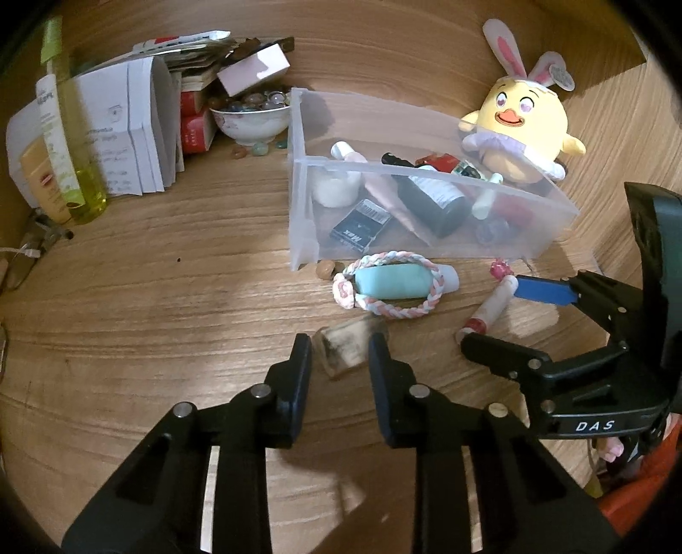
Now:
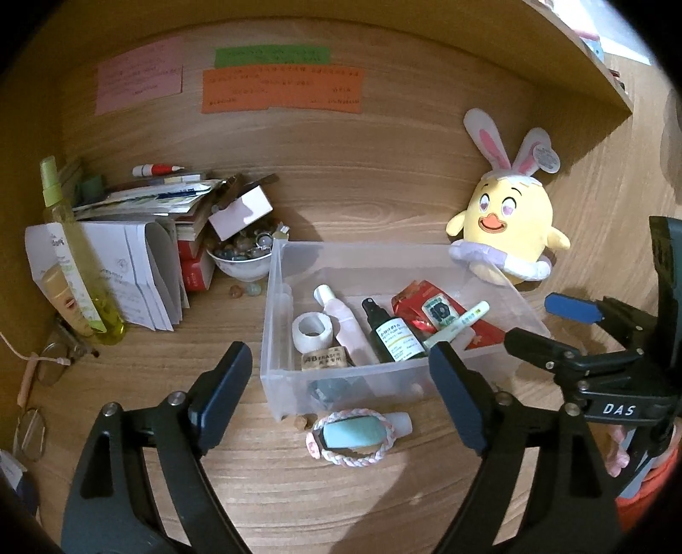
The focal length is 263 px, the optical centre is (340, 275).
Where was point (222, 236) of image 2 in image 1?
[231, 92]
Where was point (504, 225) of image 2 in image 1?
[522, 120]
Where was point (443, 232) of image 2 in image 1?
[455, 128]
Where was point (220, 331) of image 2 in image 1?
[220, 186]
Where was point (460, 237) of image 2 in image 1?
[474, 132]
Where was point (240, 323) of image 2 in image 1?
[245, 177]
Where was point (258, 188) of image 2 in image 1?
[276, 46]
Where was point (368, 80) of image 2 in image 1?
out of view
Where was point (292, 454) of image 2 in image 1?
[315, 312]
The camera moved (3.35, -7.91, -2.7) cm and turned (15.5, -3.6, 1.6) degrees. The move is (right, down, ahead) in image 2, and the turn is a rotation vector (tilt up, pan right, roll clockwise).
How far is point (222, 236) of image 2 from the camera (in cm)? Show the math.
Match in image 1: (231, 92)
Lens distortion: too large to triangulate
Depth: about 28.2 cm
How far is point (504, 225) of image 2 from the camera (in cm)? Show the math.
Match in image 1: (522, 120)
Lens distortion: too large to triangulate
Depth: about 30.8 cm
